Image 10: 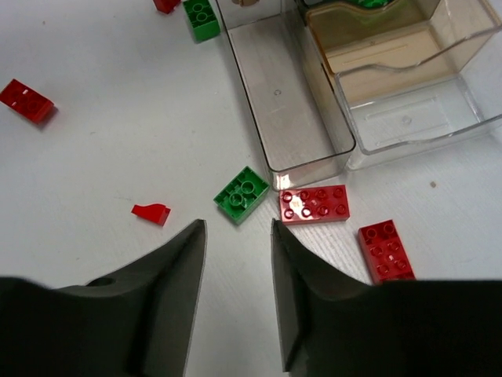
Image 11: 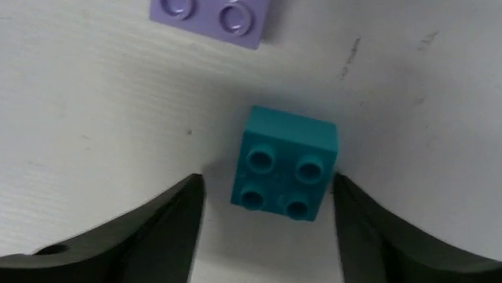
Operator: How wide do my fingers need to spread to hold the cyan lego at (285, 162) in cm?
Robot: 3.2 cm
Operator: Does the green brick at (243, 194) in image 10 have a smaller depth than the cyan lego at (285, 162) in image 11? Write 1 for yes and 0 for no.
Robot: 0
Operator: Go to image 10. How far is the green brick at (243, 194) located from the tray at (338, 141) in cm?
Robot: 10.7 cm
